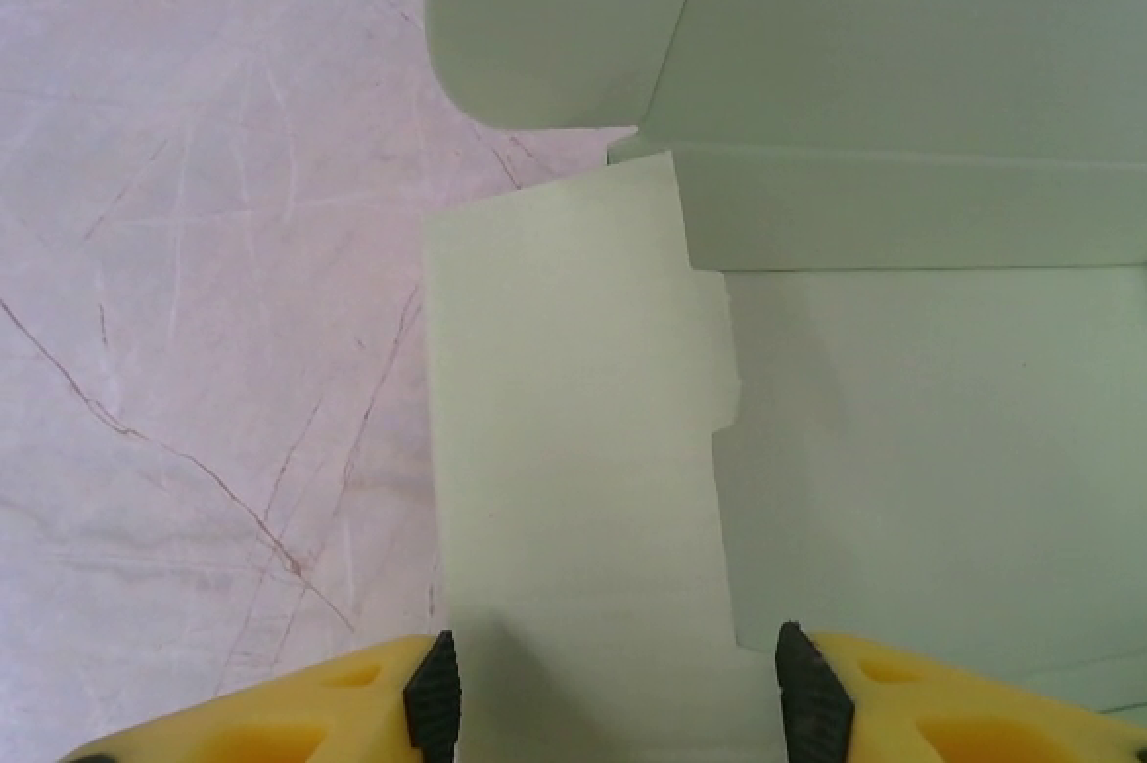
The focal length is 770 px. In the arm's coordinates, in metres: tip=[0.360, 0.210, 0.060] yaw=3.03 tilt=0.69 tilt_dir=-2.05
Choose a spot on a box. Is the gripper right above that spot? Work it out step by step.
Box: pixel (582, 503)
Going straight down, the gripper lands at: (621, 676)
Error right in the picture ~ -0.004 m
Error up in the picture ~ 0.021 m
Picture right, in the arm's axes = (cos(yaw), sin(yaw)) = (cos(3.03), sin(3.03)) = (-0.994, 0.111)
Picture up, in the arm's axes = (-sin(yaw), cos(yaw)) = (-0.111, -0.994)
Move = error right * picture right + error up * picture up = -0.004 * (-0.994, 0.111) + 0.021 * (-0.111, -0.994) = (0.002, -0.021) m
Goal = tip + move = (0.360, 0.210) + (0.002, -0.021) = (0.362, 0.189) m
Distance to move = sqrt(0.002**2 + (-0.021)**2) = 0.021 m
Lined up (within 0.02 m)? 0.021 >= 0.02, so no
